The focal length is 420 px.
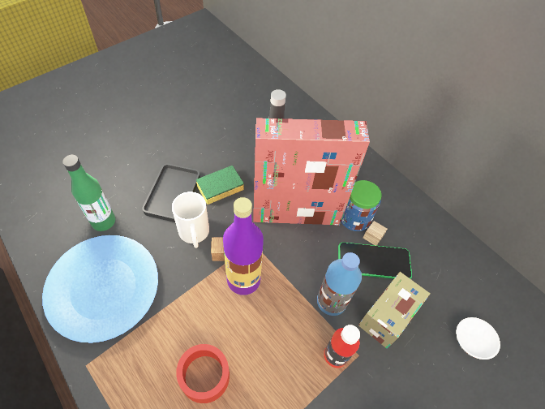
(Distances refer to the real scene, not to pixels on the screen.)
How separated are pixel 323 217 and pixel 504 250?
40.9cm

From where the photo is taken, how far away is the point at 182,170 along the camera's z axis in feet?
3.577

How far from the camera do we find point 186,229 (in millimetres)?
925

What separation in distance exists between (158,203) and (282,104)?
0.412 m

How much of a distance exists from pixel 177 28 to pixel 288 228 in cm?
87.9

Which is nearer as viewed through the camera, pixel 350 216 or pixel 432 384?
pixel 432 384

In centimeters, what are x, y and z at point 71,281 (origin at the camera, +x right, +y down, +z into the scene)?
(-45.0, 17.2, 90.5)

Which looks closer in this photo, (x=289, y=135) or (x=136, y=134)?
(x=289, y=135)

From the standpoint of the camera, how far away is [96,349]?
0.833 metres

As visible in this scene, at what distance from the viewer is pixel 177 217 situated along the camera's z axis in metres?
0.899

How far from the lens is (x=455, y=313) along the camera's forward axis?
0.924m

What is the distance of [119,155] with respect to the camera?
1.117m

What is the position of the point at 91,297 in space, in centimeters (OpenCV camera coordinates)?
(-39.7, 20.4, 88.8)

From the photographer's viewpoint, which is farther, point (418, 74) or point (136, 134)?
point (136, 134)

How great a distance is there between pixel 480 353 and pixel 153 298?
0.677 metres

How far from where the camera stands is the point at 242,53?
54.32 inches

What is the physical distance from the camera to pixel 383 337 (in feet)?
2.789

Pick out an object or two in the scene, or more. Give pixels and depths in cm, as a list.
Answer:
- bottle (339,285): 78.5 cm
- block (217,249): 93.0 cm
- box (394,310): 83.9 cm
- cube (375,233): 98.2 cm
